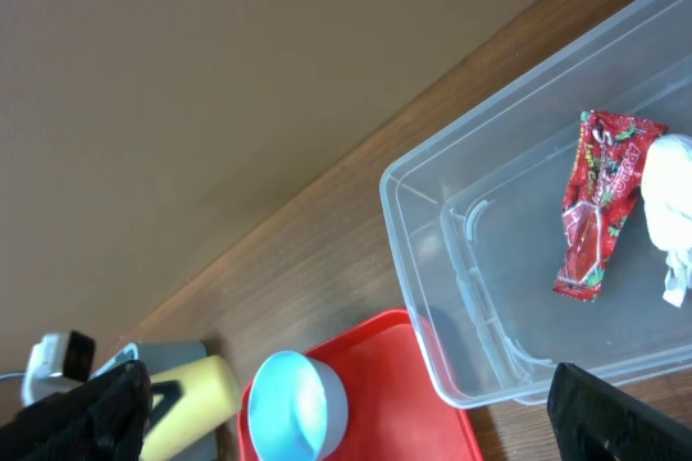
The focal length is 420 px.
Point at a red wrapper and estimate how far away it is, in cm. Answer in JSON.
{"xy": [617, 138], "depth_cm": 28.8}
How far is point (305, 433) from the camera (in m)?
0.44
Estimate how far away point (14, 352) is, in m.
0.77
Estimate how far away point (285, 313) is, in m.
0.52
